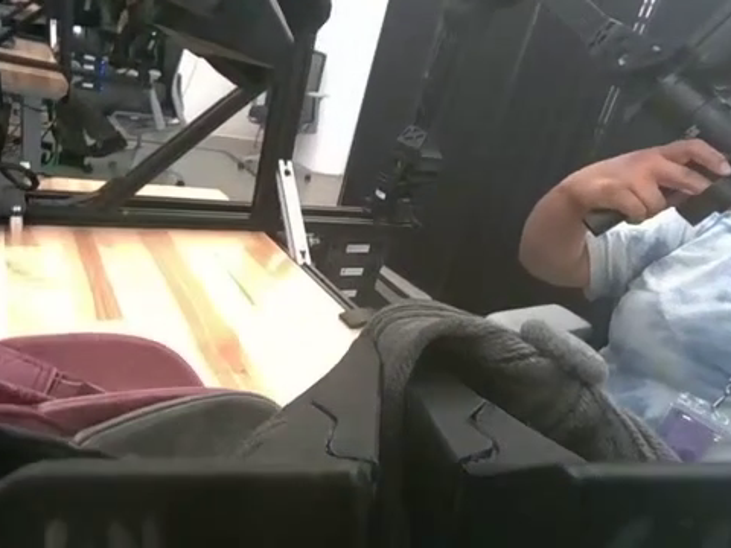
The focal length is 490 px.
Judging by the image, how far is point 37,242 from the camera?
1.673ft

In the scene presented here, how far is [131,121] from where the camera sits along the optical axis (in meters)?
2.241

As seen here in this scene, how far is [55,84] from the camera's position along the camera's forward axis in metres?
1.470

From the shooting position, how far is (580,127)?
1.942 meters

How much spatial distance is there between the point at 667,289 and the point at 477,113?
6.148 feet

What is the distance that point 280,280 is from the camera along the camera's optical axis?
58.1cm

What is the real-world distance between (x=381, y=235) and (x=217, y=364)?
0.478m

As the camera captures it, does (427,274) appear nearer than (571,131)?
No

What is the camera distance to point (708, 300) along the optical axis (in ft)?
2.088

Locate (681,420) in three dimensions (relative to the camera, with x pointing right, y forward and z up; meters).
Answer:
(0.389, 0.622, -0.181)

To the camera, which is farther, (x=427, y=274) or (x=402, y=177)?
(x=427, y=274)

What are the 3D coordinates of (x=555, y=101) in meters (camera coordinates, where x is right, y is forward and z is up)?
(0.761, 2.026, 0.696)

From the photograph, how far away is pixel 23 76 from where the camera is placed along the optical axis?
1429mm

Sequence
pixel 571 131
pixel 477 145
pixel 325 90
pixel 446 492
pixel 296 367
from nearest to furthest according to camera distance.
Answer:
pixel 446 492
pixel 296 367
pixel 571 131
pixel 477 145
pixel 325 90

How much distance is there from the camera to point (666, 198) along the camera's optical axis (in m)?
0.436

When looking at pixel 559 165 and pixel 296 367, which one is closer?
pixel 296 367

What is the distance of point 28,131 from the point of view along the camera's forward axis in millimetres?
1555

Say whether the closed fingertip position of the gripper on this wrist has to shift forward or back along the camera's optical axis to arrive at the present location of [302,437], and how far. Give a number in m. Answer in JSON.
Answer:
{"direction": "back", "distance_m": 0.046}

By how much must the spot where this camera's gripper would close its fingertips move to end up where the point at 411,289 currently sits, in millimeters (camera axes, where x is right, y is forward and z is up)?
(254, 2702, -71)

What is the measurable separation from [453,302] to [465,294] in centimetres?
10.8

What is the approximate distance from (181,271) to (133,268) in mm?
51

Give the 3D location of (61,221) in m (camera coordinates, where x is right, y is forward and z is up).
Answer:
(-0.358, 0.560, 0.062)

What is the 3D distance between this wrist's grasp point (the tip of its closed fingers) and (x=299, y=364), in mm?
337

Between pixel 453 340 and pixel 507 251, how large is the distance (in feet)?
7.474

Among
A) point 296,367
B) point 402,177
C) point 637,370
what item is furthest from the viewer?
point 402,177

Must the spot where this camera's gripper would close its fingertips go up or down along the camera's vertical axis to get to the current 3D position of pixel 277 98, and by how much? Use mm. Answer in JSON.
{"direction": "up", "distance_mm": 249}

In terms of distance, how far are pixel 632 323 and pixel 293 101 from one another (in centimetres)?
54.6
